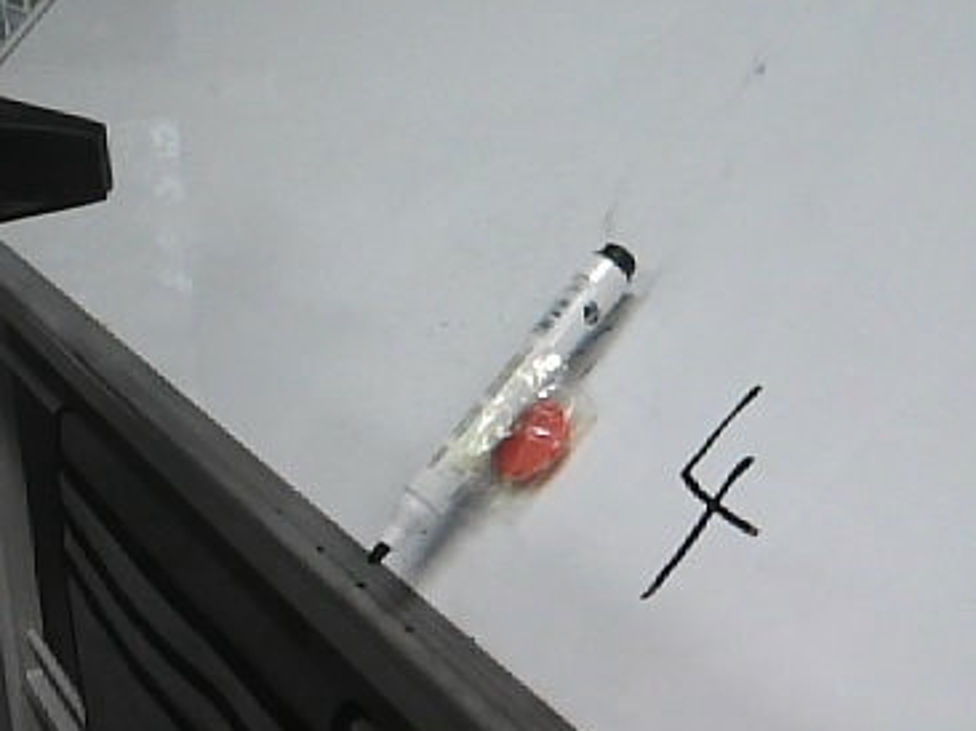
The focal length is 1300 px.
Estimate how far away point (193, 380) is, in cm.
57.2
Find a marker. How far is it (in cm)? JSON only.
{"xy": [577, 316], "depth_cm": 41.8}
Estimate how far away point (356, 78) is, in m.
0.615
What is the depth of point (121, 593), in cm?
78.8
